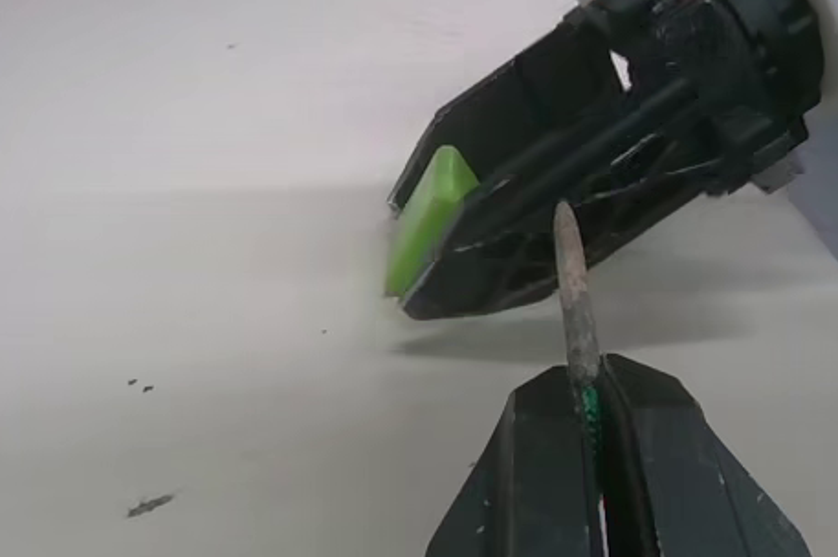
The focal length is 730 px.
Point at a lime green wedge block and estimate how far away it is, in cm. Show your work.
Location: (446, 182)
Edge pixels: (387, 291), (461, 158)
Span in pixels = √((461 - 387)² + (291 - 158)²) = 152 px
Real span ≈ 3.8 cm
Depth = focal length × real span / span in pixels = 730 × 3.8 / 152 = 18.2 cm
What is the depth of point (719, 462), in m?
0.072
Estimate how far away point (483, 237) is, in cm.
15.0
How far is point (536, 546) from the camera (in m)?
0.062
